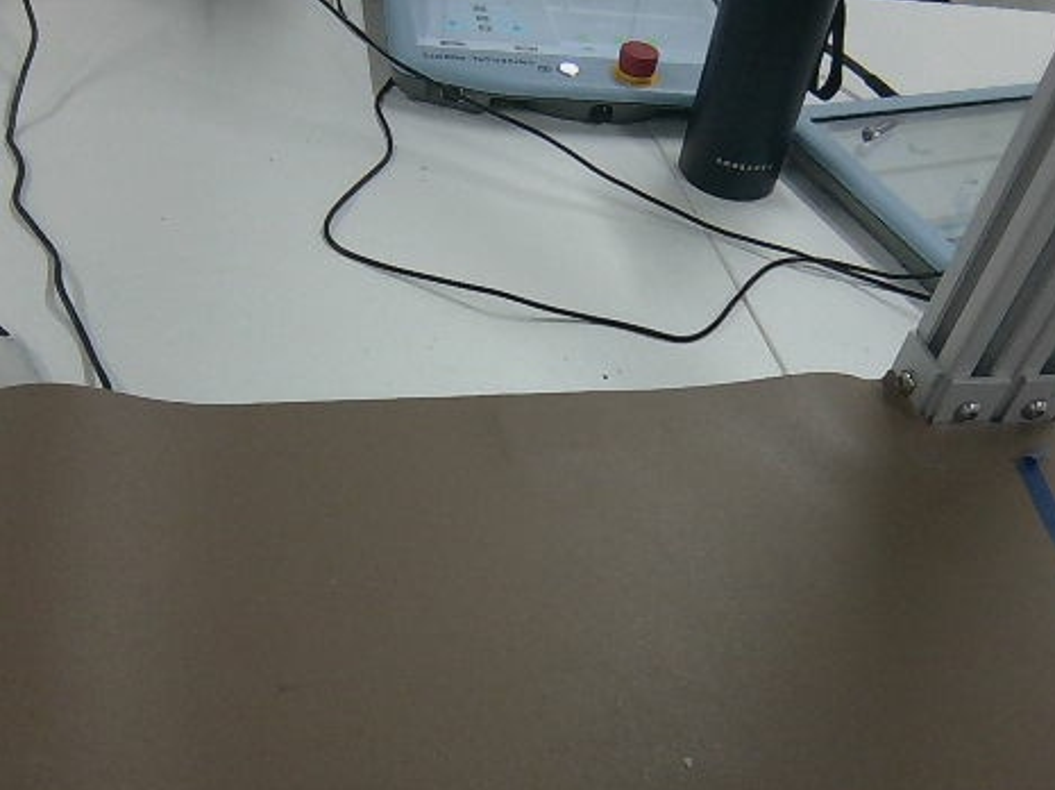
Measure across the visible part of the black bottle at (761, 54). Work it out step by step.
Real span ≈ 7.0 cm
Edges: (711, 41), (816, 69)
Span in pixels = sqrt((816 - 711)^2 + (69 - 41)^2) = 109 px
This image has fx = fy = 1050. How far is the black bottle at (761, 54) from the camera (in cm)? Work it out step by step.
Depth = focal length * real span / span in pixels = 1050 * 7.0 / 109 = 67.4 cm
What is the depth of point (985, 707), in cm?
33.1
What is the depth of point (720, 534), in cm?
36.3
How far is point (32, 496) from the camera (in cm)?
32.2
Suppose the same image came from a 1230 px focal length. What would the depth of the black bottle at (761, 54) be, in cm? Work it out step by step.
Depth = focal length * real span / span in pixels = 1230 * 7.0 / 109 = 79.0 cm
